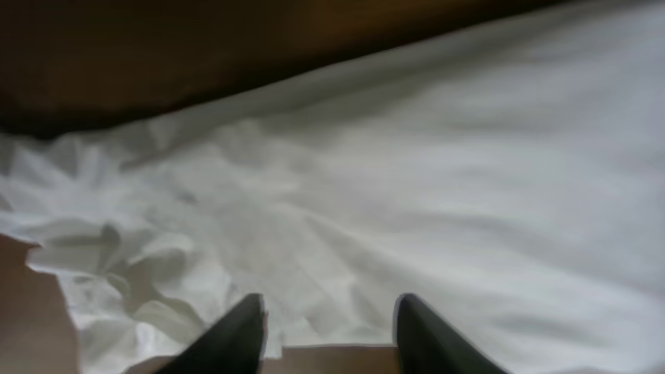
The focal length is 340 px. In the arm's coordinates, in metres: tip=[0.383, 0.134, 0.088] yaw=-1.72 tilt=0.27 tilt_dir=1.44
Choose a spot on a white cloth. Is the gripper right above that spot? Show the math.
White cloth: at (440, 170)
Where the gripper would land: (381, 174)
Error right in the image ≈ 0.031 m
Error up in the image ≈ 0.006 m
Image right, in the arm's axes = (cos(yaw), sin(yaw)) = (cos(-1.72), sin(-1.72)) = (-0.149, -0.989)
Image up, in the arm's axes = (-sin(yaw), cos(yaw)) = (0.989, -0.149)
Move = error right · image right + error up · image up = 0.031 · (-0.149, -0.989) + 0.006 · (0.989, -0.149) = (0.001, -0.032) m
Target = tip + move = (0.383, 0.134) + (0.001, -0.032) = (0.384, 0.102) m
Distance to move = √(0.001² + (-0.032)²) = 0.032 m
Lined up (within 0.02 m)? 0.032 ≥ 0.02, so no
